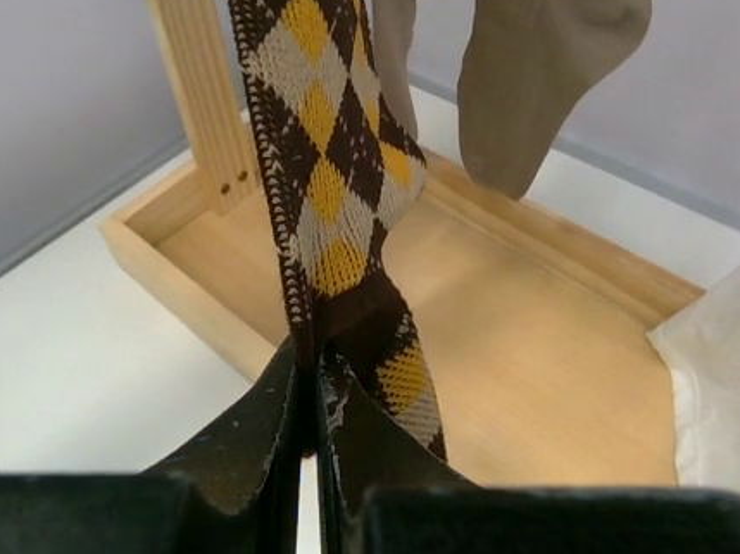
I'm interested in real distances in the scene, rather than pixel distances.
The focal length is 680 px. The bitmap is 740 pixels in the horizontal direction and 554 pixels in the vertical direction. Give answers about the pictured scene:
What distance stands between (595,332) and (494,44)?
246mm

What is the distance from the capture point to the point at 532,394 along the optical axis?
476 mm

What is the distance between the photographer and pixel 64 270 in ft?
1.90

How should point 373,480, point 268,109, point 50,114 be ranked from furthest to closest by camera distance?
point 50,114 > point 268,109 > point 373,480

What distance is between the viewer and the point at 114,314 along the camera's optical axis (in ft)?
1.78

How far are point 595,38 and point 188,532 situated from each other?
0.33m

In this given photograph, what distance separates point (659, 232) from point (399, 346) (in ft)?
1.56

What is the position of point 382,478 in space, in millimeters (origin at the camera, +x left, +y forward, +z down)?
(-1, 79, 23)

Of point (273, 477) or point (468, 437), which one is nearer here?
point (273, 477)

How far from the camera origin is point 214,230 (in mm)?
591

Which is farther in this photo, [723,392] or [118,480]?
[723,392]

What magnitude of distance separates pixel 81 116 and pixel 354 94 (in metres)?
0.57

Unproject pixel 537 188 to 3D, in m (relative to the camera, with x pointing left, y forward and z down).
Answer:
(-0.148, 0.610, -0.079)

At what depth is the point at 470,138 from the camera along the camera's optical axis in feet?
1.37

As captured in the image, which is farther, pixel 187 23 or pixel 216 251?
pixel 216 251

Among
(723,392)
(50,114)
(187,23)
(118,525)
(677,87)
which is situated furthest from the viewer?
(50,114)

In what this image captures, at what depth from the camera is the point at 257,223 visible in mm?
595

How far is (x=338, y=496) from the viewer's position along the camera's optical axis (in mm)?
73

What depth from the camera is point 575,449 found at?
0.45 meters

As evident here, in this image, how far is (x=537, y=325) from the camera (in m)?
0.51

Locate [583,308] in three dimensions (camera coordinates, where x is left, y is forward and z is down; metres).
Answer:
(-0.159, 0.518, 0.023)

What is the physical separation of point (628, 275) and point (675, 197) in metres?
0.15

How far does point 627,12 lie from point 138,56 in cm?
49.8
